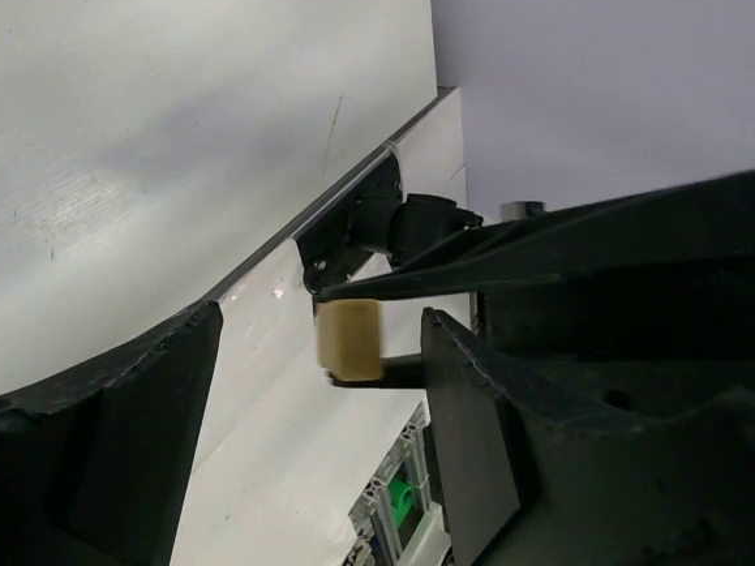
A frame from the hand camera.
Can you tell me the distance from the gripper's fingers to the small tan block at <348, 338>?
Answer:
about 0.5 inches
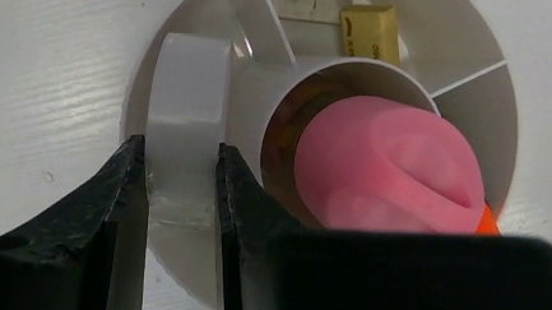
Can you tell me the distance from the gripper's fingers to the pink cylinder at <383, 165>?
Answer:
about 2.3 inches
